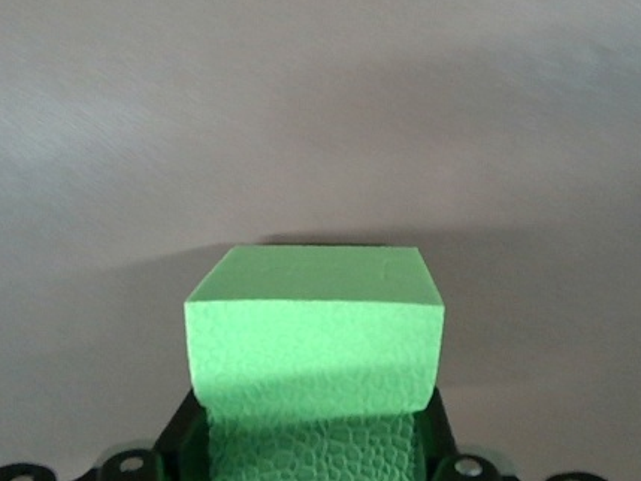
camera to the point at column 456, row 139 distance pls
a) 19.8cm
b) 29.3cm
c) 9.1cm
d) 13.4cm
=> a
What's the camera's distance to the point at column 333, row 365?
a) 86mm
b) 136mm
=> b
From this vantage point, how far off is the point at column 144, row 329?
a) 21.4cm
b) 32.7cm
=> a
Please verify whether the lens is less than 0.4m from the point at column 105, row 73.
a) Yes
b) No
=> a
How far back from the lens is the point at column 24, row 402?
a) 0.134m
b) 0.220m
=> b
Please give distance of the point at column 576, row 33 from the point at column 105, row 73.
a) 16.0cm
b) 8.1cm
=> a
